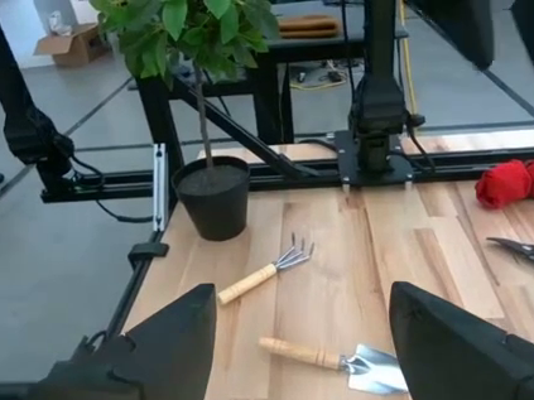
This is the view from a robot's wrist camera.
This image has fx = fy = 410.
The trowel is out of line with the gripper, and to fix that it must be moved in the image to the left.
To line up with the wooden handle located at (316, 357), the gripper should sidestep right.
